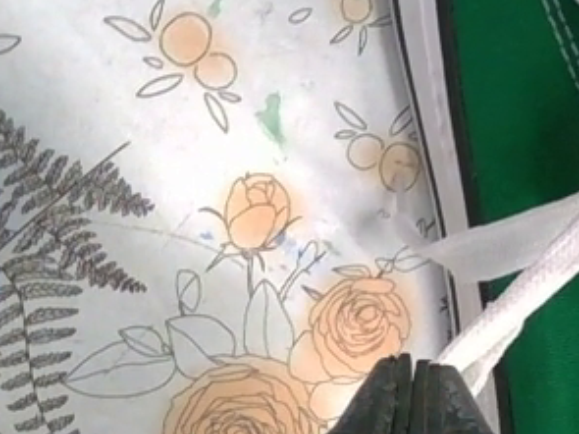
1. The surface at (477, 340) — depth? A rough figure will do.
151 millimeters
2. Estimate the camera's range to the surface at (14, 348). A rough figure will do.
207 millimeters
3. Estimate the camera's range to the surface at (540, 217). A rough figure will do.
168 millimeters
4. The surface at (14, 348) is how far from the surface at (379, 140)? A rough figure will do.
101 millimeters
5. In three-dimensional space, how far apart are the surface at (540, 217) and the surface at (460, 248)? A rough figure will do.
26 millimeters
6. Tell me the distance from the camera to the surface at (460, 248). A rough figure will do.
189 millimeters
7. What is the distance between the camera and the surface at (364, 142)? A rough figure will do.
220 millimeters
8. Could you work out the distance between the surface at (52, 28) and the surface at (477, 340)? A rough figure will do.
122 millimeters
